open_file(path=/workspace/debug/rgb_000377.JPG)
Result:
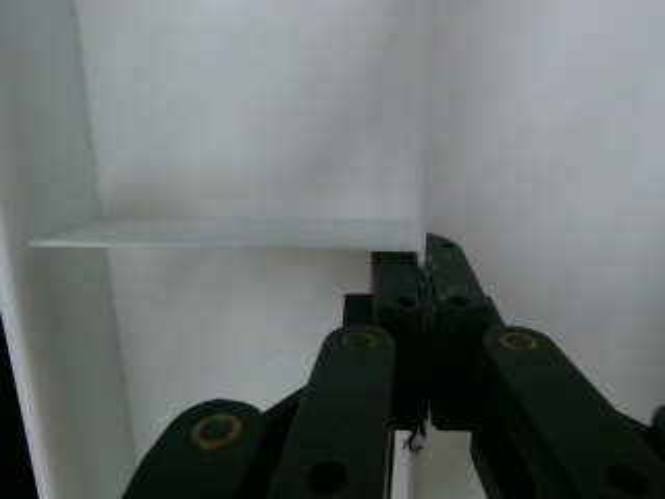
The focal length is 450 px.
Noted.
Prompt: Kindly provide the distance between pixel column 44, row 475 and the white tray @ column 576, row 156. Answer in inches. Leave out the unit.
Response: 8.2

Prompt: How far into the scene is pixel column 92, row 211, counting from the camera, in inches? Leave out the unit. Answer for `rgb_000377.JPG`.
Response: 6.8

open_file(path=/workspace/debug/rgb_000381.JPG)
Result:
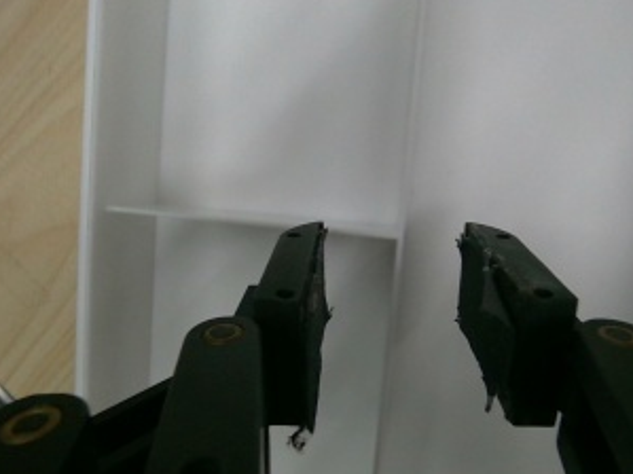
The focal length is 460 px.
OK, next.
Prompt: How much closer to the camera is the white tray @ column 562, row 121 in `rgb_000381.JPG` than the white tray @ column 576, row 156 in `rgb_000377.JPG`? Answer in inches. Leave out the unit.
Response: 1.6

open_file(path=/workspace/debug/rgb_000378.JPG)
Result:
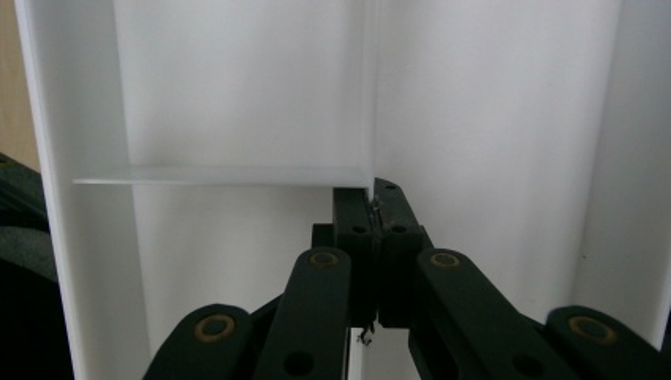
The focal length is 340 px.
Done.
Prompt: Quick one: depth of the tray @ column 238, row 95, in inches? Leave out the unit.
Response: 6.5

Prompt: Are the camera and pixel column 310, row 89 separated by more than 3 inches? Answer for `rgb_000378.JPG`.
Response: yes

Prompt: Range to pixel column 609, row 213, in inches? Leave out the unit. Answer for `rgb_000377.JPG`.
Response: 6.4

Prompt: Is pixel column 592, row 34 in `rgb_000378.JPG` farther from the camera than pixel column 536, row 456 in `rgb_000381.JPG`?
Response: yes

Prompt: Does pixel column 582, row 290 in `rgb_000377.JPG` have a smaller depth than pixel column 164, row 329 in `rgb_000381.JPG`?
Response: no

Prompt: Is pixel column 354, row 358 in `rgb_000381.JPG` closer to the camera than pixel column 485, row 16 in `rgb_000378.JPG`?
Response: yes

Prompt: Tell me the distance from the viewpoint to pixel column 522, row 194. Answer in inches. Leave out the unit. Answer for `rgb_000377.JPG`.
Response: 6.5

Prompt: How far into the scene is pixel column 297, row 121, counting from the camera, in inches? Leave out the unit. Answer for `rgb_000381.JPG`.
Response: 5.3

